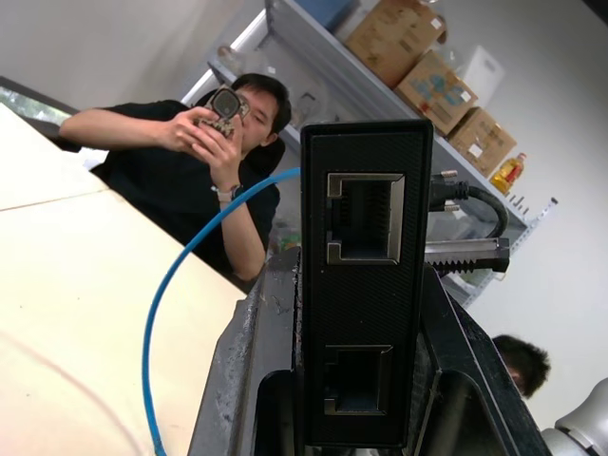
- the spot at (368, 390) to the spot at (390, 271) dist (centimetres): 2.3
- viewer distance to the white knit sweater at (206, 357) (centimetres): Not in frame
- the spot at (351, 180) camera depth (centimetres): 6.4
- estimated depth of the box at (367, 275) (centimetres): 6.4
